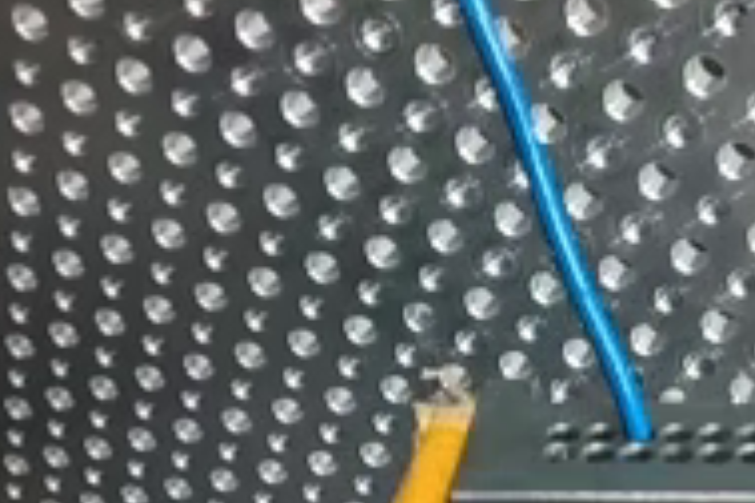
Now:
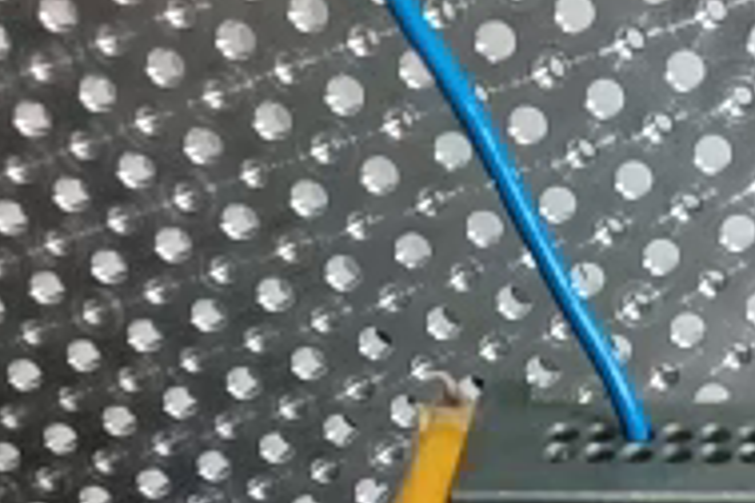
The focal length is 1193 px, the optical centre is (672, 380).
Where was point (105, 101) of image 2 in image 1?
out of view
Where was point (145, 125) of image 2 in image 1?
out of view
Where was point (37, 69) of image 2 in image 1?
out of view
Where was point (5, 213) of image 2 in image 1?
out of view
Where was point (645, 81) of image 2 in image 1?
out of view
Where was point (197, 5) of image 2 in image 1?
out of view
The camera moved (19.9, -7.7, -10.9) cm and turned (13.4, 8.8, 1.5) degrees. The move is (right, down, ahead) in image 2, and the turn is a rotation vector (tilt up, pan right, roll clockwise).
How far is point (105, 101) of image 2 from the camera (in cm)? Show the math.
In image 1: out of view, so can't triangulate
Depth by eye: about 29.8 cm
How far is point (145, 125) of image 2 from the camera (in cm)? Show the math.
In image 1: out of view, so can't triangulate
Depth by eye: about 29.8 cm
